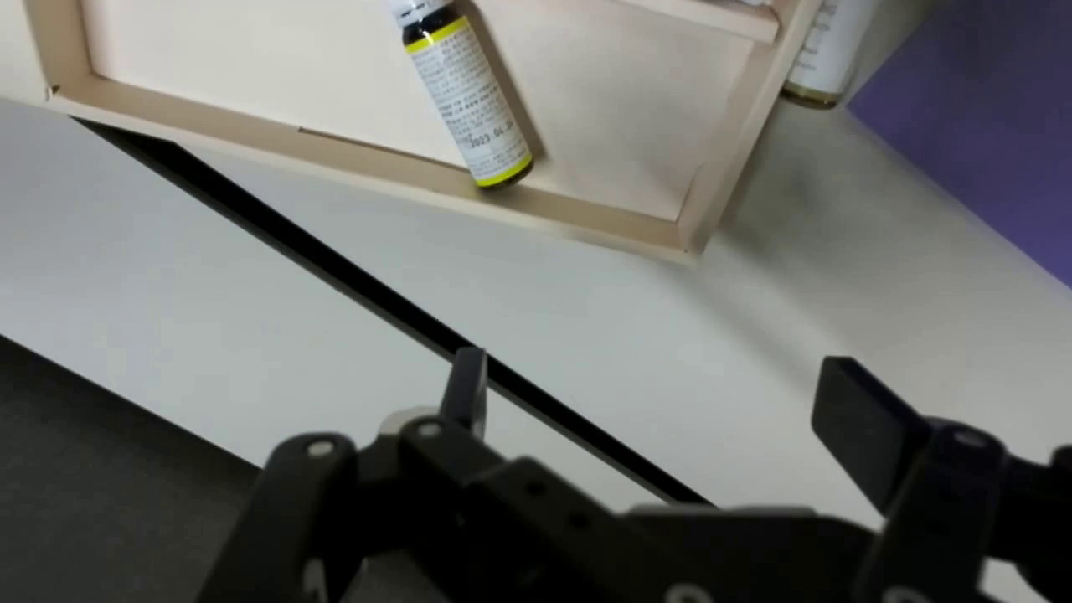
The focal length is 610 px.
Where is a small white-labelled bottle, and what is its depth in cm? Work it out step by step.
Position in the image: (440, 40)
Endpoints: (434, 100), (493, 72)
Size in pixels = √((493 - 434)² + (100 - 72)²) = 65 px
Real size ≈ 2.4 cm
Depth = focal length × real size / size in pixels = 610 × 2.4 / 65 = 22.5 cm
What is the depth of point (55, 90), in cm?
22.6
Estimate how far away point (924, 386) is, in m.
0.308
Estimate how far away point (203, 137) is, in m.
0.234
